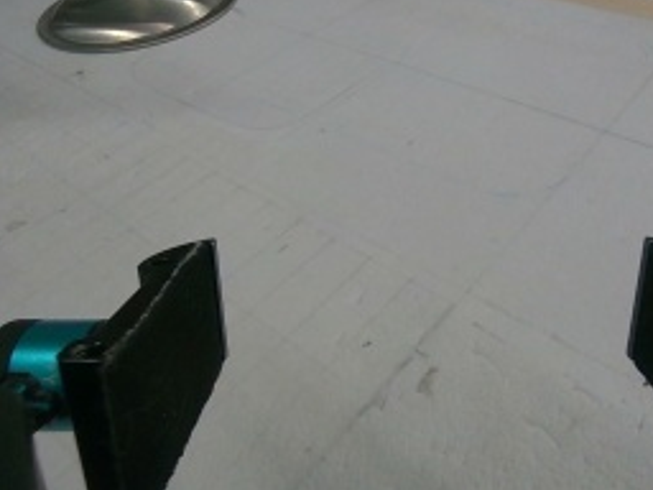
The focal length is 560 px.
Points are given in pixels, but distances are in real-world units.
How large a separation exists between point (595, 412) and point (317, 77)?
0.781ft

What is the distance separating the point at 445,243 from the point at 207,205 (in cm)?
10.8

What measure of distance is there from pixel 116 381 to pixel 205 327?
0.03 meters

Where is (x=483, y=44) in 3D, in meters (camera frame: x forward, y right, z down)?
(0.331, 0.096, -0.122)

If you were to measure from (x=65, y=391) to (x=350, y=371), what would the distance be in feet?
0.40

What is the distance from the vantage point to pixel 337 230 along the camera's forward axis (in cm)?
23.1

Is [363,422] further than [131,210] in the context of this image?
No

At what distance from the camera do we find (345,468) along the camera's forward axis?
0.16 metres

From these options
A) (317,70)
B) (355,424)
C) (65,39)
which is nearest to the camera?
(355,424)

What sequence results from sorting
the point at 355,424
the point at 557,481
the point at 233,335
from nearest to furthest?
the point at 557,481 < the point at 355,424 < the point at 233,335

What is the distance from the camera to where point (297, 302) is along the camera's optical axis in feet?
0.68

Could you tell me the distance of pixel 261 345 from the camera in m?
0.20

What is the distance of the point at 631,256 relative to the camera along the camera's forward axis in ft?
0.65

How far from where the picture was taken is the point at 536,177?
239mm

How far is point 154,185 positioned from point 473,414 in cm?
18.2

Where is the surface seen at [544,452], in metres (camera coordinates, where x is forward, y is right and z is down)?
(0.153, 0.063, 0.060)

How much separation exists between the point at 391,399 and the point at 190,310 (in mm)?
101

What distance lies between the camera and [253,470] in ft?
0.54

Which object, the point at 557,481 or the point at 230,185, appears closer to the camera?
the point at 557,481

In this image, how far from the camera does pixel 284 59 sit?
0.34 m

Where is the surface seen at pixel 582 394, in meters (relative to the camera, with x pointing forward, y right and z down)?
(0.164, 0.079, 0.046)

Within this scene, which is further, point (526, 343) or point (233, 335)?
point (233, 335)

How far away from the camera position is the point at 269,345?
19.4cm
